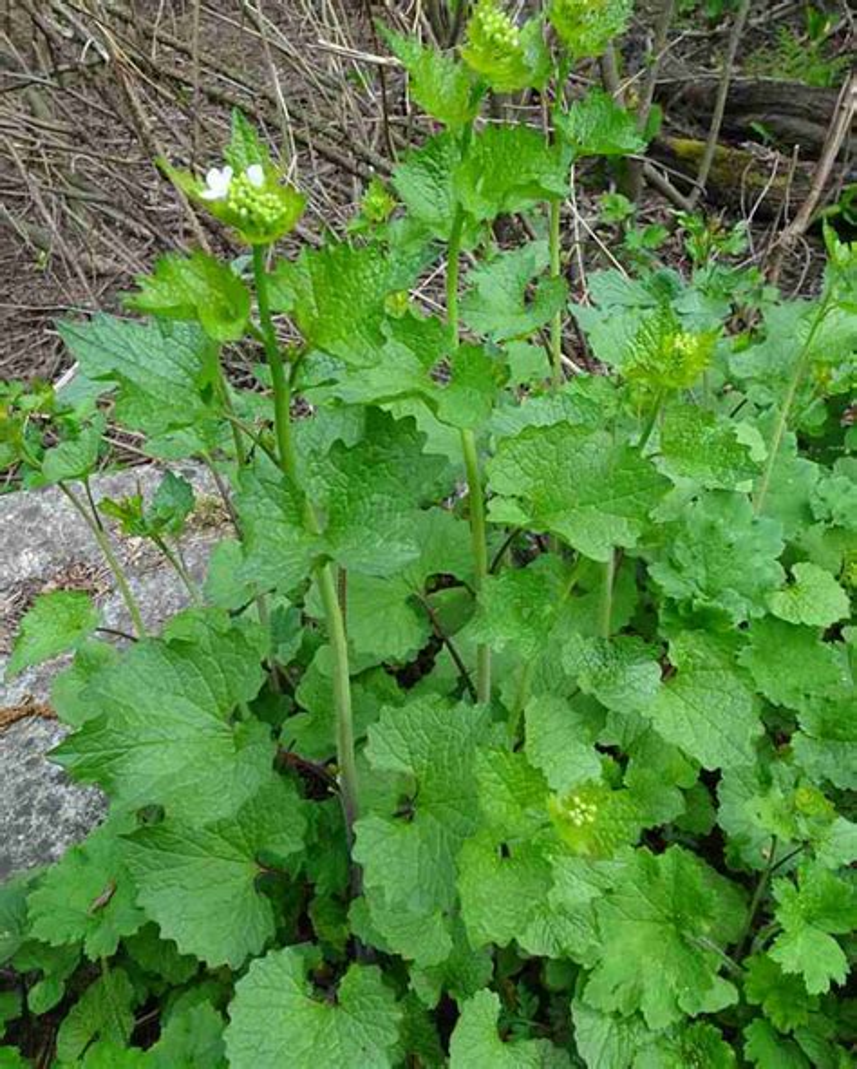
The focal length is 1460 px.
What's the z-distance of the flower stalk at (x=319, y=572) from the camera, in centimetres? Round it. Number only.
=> 76
